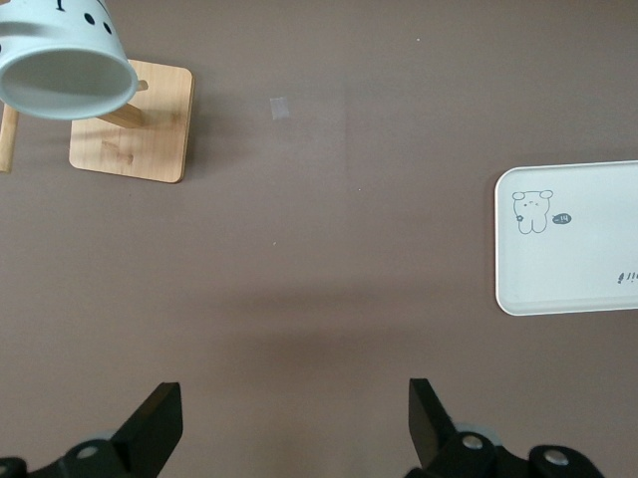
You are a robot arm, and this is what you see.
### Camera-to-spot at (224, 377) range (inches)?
23.3 inches

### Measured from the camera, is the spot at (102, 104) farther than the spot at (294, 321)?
No

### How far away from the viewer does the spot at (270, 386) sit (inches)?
23.3 inches

